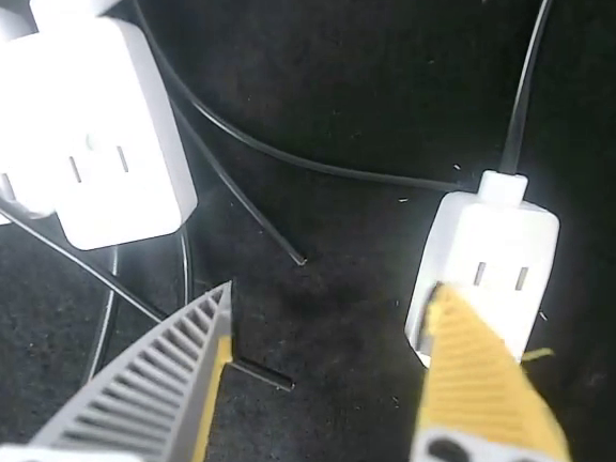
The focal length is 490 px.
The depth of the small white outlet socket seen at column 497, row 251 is 5 in.
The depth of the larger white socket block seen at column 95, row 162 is 4 in.
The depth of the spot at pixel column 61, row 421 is 3 in.
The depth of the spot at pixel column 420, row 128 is 5 in.
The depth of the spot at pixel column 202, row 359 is 4 in.
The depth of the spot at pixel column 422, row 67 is 5 in.
